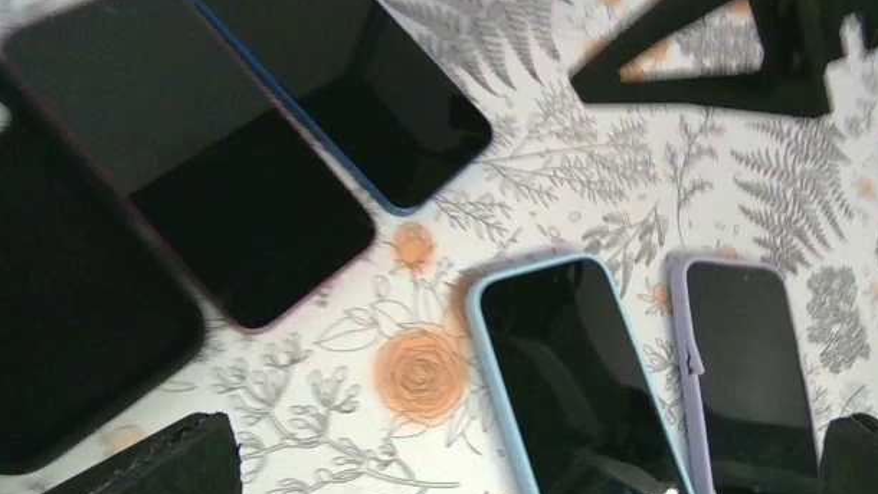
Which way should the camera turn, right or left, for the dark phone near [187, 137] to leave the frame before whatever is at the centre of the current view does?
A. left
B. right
B
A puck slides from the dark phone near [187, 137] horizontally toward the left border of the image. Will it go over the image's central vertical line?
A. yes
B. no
B
